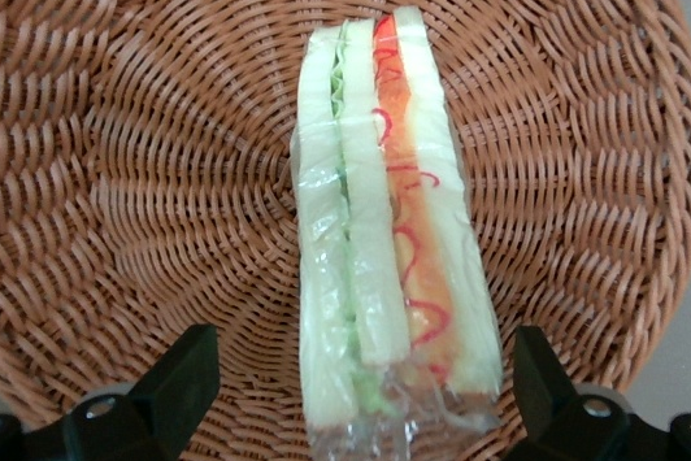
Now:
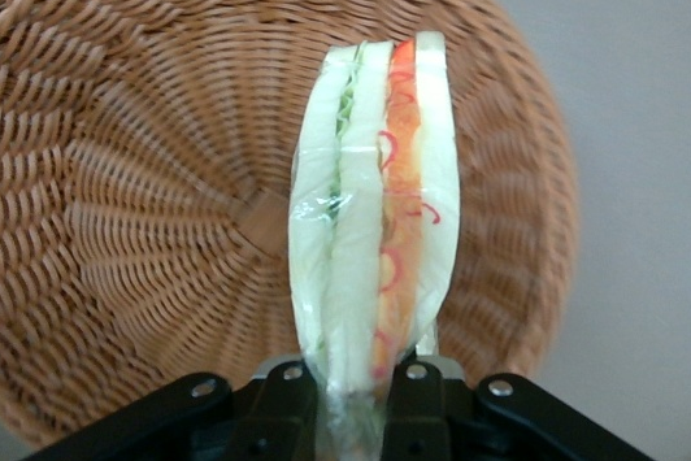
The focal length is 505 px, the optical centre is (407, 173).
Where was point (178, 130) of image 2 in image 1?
[211, 82]
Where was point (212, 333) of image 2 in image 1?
[271, 317]
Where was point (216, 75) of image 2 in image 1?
[249, 13]
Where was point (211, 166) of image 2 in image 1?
[252, 122]
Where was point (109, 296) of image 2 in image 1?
[150, 285]
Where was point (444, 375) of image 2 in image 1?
on the gripper
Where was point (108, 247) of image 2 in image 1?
[143, 228]
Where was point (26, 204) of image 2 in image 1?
[46, 184]
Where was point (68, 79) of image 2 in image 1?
[78, 32]
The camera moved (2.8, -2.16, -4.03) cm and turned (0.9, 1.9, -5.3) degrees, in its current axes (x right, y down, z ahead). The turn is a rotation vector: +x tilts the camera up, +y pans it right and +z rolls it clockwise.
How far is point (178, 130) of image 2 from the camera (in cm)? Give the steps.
Same point in image 1: (211, 82)
Lens distortion: small
With the camera's turn undone = (211, 82) rotated by (-0.9, -1.9, 5.3) degrees = (201, 70)
Shift in y = 70 − 130 = -60 px
Pixels from centre = 70 − 173 = -103 px
Depth = (focal length × move down − pixels from centre × move ahead) ÷ shift = (505 × (-2.16) − (-103) × (-4.03)) ÷ (-60) = (-1090.8 − 415.09) ÷ (-60) = -1505.89 ÷ (-60) = 25.1 cm
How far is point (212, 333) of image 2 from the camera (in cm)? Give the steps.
Same point in image 1: (271, 317)
Lens distortion: small
With the camera's turn undone = (271, 317) rotated by (-0.9, -1.9, 5.3) degrees = (239, 313)
Shift in x = 239 − 212 = 27 px
Pixels from centre = 239 − 407 = -168 px
Depth = (focal length × move right − pixels from centre × move ahead) ÷ shift = (505 × 2.8 − (-168) × (-4.03)) ÷ 27 = (1414 − 677.04) ÷ 27 = 736.96 ÷ 27 = 27.3 cm
